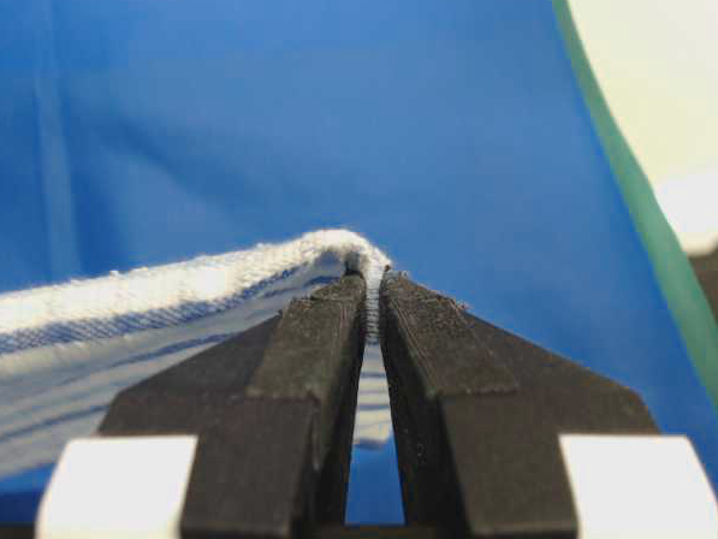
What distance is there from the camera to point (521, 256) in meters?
0.337

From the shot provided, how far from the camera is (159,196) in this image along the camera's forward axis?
1.065ft

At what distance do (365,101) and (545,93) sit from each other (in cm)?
8.8

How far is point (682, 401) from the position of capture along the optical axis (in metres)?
0.321

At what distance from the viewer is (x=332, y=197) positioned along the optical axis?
0.335 metres

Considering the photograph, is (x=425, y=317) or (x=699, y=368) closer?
(x=425, y=317)

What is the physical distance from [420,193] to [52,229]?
15.7cm

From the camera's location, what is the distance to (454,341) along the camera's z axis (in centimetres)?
10.2

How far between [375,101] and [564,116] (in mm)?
91

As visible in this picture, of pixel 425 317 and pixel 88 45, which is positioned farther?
pixel 88 45

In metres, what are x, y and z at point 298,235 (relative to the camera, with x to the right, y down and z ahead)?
(-0.026, -0.015, 0.327)

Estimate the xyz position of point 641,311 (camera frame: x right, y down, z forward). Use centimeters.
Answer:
(12.3, 1.8, 33.6)

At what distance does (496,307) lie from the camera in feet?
1.074

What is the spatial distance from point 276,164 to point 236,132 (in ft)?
0.076

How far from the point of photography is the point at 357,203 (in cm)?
33.6

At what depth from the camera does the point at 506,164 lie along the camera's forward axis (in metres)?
0.352

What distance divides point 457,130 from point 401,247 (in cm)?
6.6

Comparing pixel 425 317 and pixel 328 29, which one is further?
pixel 328 29

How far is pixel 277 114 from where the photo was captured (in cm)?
34.5

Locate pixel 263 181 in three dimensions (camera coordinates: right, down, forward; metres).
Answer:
(-0.041, -0.039, 0.333)

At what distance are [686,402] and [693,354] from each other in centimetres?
2.1
